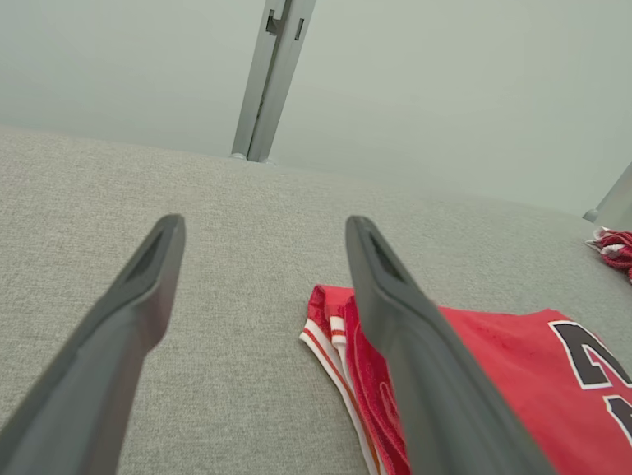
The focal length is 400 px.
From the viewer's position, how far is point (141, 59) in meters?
0.59

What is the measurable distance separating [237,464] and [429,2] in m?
0.76

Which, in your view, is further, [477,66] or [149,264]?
[477,66]

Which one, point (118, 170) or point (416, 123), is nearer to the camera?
point (118, 170)

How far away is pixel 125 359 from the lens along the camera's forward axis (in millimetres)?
67

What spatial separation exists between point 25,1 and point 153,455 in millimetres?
636

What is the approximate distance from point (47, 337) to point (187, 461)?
0.10m

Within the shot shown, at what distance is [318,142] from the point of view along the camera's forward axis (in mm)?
790

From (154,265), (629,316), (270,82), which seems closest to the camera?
(154,265)

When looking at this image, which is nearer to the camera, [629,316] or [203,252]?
[203,252]

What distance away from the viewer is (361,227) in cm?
10.2

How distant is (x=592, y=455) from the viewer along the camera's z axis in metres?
0.23

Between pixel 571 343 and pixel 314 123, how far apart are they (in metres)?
0.58

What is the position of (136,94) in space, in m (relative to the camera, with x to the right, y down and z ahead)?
(-0.297, -0.240, 0.615)

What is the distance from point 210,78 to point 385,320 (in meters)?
0.66

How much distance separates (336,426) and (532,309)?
234mm

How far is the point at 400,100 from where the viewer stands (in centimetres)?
79.4

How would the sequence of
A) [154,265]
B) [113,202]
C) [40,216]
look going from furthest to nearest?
[113,202]
[40,216]
[154,265]

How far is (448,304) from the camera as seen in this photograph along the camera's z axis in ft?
1.10

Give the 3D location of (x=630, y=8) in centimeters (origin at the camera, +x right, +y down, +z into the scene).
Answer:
(63.9, -46.4, 84.3)

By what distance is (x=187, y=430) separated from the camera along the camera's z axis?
0.626 ft

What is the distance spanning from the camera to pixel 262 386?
22.2cm

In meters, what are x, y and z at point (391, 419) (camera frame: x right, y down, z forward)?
(0.035, 0.086, 0.202)
